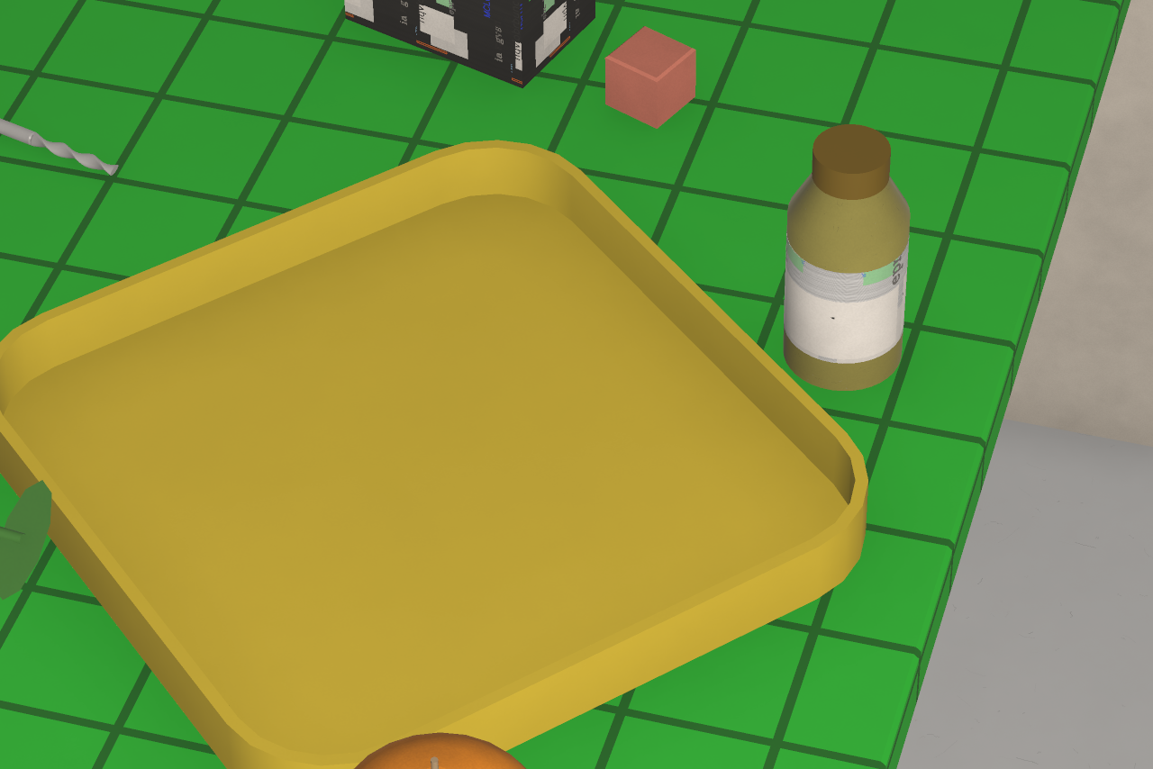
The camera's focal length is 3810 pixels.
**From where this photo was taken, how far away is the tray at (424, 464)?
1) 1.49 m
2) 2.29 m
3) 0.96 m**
1

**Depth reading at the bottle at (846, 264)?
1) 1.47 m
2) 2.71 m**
1

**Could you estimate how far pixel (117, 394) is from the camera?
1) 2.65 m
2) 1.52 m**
2

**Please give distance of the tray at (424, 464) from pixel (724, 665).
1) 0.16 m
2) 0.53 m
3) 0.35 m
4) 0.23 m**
1

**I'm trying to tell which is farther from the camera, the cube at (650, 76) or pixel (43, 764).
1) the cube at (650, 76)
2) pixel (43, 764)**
1

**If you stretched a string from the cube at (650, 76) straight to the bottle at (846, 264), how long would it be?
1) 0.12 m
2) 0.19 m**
2

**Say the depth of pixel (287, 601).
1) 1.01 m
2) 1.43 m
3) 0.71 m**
2

